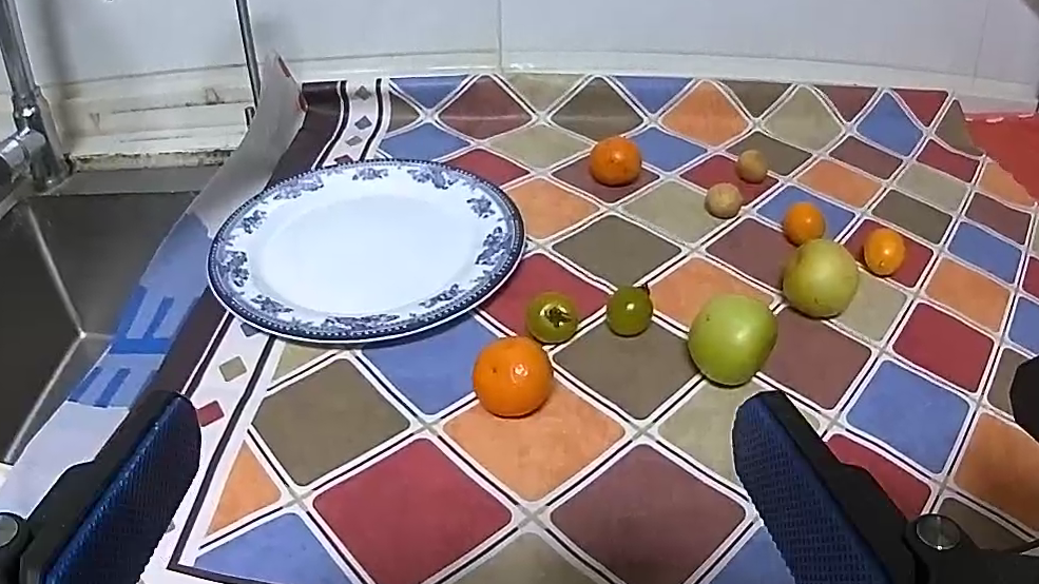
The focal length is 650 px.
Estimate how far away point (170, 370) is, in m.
0.36
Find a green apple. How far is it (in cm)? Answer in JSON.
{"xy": [734, 330], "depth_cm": 31.3}
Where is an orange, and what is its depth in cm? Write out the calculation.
Pixel: (512, 372)
Edges: (476, 396), (549, 359)
Apparent span = √((549 − 476)² + (396 − 359)²) = 82 px
Actual span ≈ 4.0 cm
Depth = focal length × actual span / apparent span = 650 × 4.0 / 82 = 31.7 cm
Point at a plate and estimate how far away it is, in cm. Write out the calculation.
Pixel: (347, 253)
Edges: (209, 264), (524, 240)
Apparent span = √((524 − 209)² + (264 − 240)²) = 316 px
Actual span ≈ 21.8 cm
Depth = focal length × actual span / apparent span = 650 × 21.8 / 316 = 44.8 cm
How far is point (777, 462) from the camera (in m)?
0.09
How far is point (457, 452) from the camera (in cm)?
30.4
